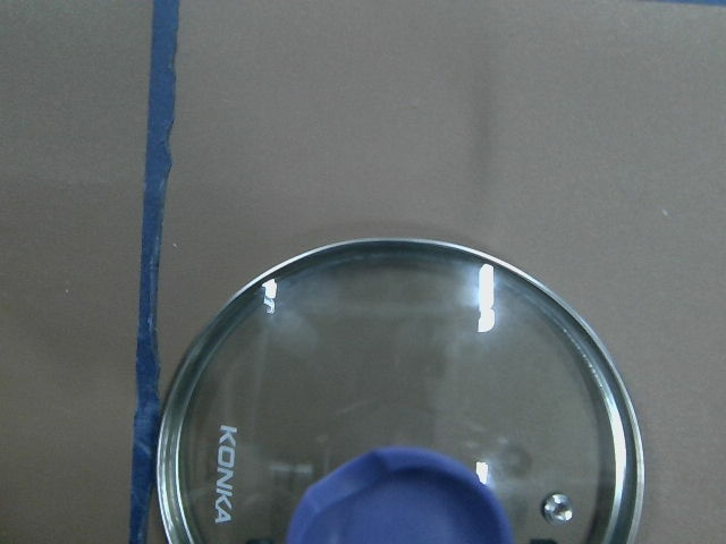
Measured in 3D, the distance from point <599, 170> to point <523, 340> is 6.7 cm.
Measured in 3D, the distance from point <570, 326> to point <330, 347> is 8.7 cm.
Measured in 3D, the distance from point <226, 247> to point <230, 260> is 0.5 cm.
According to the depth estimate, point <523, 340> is 19.2 cm from the camera.
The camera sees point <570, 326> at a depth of 19.0 cm.
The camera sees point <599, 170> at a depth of 18.8 cm.
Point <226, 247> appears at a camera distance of 19.5 cm.
